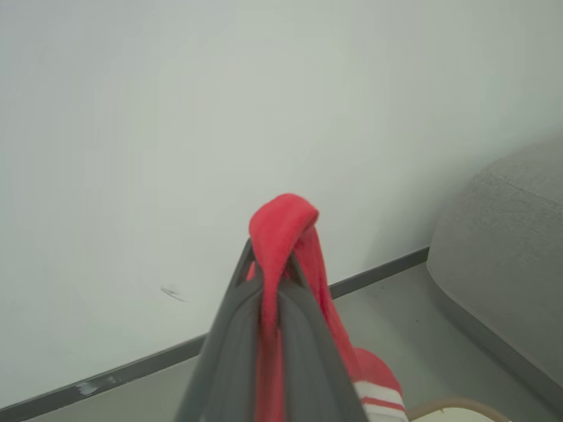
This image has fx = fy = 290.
Input: How far would I have to move to get from pixel column 421, row 129 to pixel column 390, row 128 in a straight line?
1. 3 inches 2. 1 inch
Output: 1
Input: Is pixel column 523, row 126 nearer to the point the photo was taken from than pixel column 421, row 129?
1. No 2. Yes
Output: 1
Input: Give me the direct distance from pixel column 474, row 201 to pixel column 562, row 389.
1. 18 inches 2. 50 inches 3. 30 inches 4. 11 inches
Output: 4
Input: Judge whether pixel column 553, row 347 lies more than 30 inches away from the camera.
1. No 2. Yes
Output: 1
Input: How far away from the viewer does pixel column 390, row 128 sit?
1. 11 inches 2. 6 inches 3. 19 inches 4. 33 inches
Output: 3
Input: please estimate depth for pixel column 474, row 201
1. 33 inches 2. 17 inches 3. 9 inches 4. 4 inches
Output: 2
